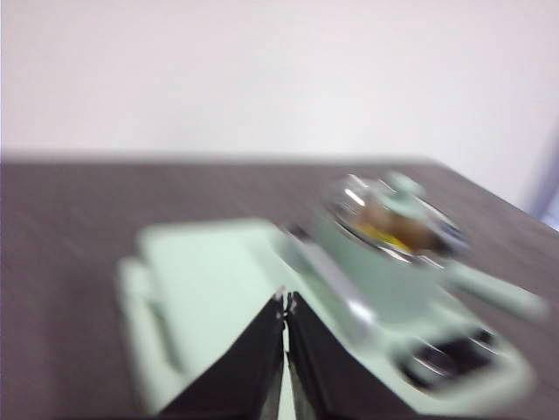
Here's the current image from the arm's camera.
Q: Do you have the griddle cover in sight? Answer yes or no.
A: yes
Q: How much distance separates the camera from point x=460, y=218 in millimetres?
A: 850
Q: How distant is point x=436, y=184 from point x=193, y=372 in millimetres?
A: 861
